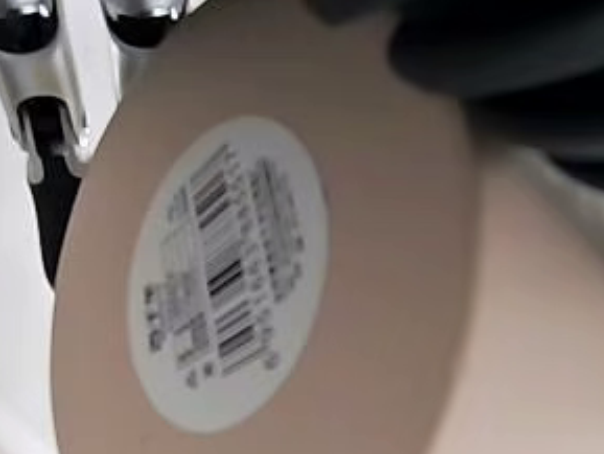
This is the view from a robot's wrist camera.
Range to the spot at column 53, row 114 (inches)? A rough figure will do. 5 inches.
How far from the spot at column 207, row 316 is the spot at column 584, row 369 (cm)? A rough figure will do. 4 centimeters.
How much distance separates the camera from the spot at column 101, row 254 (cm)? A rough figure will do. 10 centimeters.
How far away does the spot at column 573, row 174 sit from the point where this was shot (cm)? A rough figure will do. 7 centimeters.
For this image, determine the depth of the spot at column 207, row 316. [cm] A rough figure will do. 8 centimeters.
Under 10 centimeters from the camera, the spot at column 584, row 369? Yes.
